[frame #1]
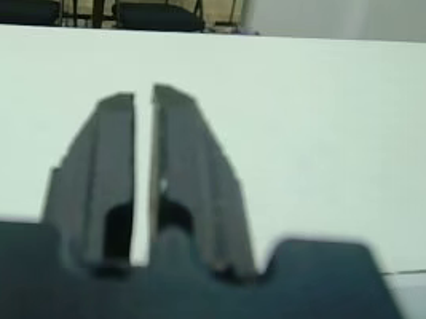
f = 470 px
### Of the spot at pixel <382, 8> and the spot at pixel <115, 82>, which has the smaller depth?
The spot at pixel <115, 82>

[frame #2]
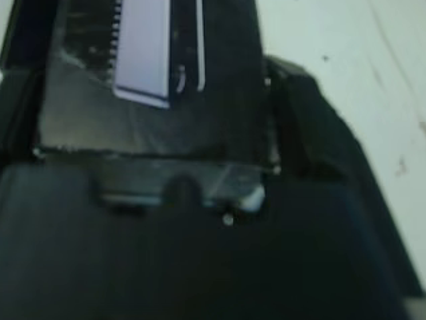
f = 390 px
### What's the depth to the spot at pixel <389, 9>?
25.2 centimeters

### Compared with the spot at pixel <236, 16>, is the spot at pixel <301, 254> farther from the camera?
No

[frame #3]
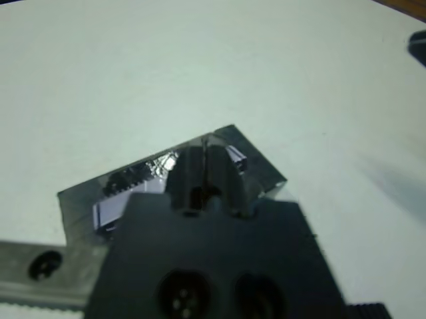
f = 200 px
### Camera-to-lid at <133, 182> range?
11.3 centimeters

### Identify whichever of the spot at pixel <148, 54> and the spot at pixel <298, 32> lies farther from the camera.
The spot at pixel <298, 32>

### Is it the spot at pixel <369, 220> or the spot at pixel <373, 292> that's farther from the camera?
The spot at pixel <369, 220>

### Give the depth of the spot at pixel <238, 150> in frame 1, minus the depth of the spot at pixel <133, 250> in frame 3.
31.8 centimeters

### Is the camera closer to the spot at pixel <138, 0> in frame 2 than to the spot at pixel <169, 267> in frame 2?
No

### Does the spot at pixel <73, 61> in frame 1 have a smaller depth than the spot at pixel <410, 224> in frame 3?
No

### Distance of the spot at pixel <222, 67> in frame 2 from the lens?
9.5 centimeters

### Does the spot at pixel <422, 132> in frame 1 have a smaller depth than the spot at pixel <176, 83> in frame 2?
No

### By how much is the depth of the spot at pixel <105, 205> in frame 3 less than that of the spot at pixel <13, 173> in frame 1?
18.9 centimeters

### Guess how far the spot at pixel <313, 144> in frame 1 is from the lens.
38.9 centimeters

